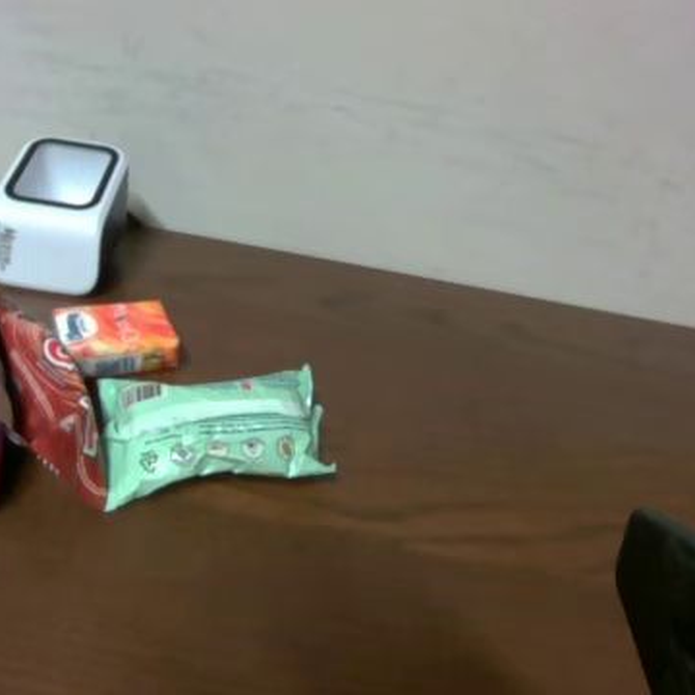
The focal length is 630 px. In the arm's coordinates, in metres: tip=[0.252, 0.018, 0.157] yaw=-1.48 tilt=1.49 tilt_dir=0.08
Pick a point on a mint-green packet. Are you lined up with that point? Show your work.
Mint-green packet: at (186, 433)
Spot straight below the gripper: below the picture
Gap right in the picture ≈ -0.041 m
Gap up in the picture ≈ 0.191 m
Picture right, in the arm's axes = (cos(yaw), sin(yaw)) = (cos(-1.48), sin(-1.48)) = (0.091, -0.996)
Picture up, in the arm's axes = (-sin(yaw), cos(yaw)) = (0.996, 0.091)
Move = gap right × picture right + gap up × picture up = -0.041 × (0.091, -0.996) + 0.191 × (0.996, 0.091) = (0.187, 0.058) m
Target = tip + move = (0.252, 0.018) + (0.187, 0.058) = (0.439, 0.076) m
Length of the move = √(0.187² + 0.058²) = 0.196 m
Lined up (within 0.02 m)? 0.196 ≥ 0.02, so no
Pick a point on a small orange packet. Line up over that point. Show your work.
Small orange packet: at (116, 336)
Spot straight below the gripper: below the picture
Gap right in the picture ≈ -0.098 m
Gap up in the picture ≈ 0.280 m
Picture right, in the arm's axes = (cos(yaw), sin(yaw)) = (cos(-1.48), sin(-1.48)) = (0.091, -0.996)
Picture up, in the arm's axes = (-sin(yaw), cos(yaw)) = (0.996, 0.091)
Move = gap right × picture right + gap up × picture up = -0.098 × (0.091, -0.996) + 0.280 × (0.996, 0.091) = (0.270, 0.123) m
Target = tip + move = (0.252, 0.018) + (0.270, 0.123) = (0.522, 0.141) m
Length of the move = √(0.270² + 0.123²) = 0.297 m
Lined up before moving (within 0.02 m)? 0.297 ≥ 0.02, so no
